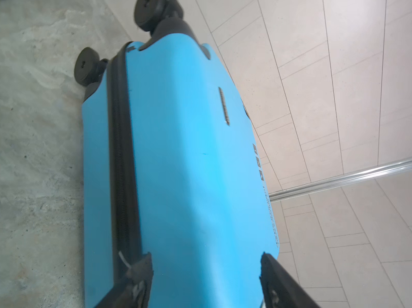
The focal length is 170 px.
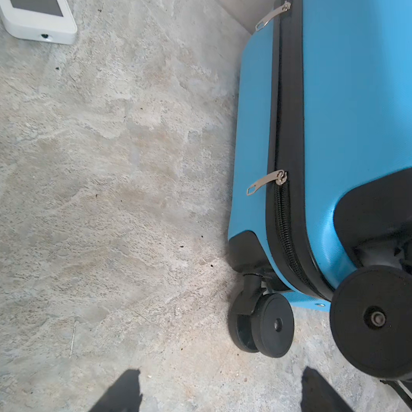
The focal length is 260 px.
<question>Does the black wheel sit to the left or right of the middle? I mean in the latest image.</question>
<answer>right</answer>
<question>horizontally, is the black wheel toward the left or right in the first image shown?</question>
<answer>left</answer>
